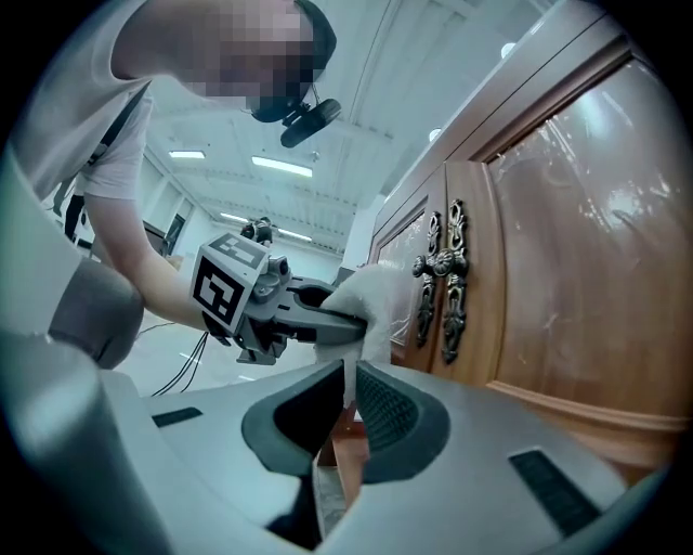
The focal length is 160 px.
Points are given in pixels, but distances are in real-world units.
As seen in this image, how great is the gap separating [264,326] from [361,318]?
10.5 centimetres

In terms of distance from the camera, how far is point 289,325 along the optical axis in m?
0.16

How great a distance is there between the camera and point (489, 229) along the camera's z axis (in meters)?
0.10

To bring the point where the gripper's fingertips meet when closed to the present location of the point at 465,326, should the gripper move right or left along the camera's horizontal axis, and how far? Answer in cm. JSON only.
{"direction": "right", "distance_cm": 9.0}

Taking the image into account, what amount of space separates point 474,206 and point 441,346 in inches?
4.89

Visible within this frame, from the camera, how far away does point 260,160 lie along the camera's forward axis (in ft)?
8.67

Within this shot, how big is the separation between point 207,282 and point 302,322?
0.332 ft

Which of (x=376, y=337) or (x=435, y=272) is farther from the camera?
(x=376, y=337)

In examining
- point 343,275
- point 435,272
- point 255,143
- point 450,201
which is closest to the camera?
point 435,272

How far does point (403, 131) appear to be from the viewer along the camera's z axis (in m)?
1.88

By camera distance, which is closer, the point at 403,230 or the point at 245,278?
the point at 245,278

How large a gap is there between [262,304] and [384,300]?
12.4cm

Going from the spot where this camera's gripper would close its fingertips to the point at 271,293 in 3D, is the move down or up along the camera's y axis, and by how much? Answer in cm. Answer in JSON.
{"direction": "up", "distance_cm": 3.8}

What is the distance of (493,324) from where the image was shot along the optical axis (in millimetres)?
82

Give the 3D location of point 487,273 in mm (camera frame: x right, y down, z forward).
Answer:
(98, -4, 95)

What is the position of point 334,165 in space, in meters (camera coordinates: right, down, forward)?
(-0.321, -2.336, 2.946)

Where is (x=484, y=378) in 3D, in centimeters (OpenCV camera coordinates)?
(8.4, 6.2, 7.4)

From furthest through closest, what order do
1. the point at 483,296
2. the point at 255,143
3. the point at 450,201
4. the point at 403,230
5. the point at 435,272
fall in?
the point at 255,143 > the point at 403,230 > the point at 450,201 > the point at 435,272 > the point at 483,296

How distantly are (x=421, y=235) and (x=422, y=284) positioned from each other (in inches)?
3.27

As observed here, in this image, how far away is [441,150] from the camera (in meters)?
0.19

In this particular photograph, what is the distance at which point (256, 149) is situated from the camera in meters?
2.63

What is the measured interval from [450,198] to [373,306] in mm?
143

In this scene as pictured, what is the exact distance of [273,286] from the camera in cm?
16.9

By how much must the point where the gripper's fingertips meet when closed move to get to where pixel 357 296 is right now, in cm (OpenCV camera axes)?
(1.5, -3.6, 5.4)

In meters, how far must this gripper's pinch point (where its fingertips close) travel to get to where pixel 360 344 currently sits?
0.08

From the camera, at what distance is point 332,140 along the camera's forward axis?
7.751ft

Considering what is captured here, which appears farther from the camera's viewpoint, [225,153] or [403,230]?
[225,153]
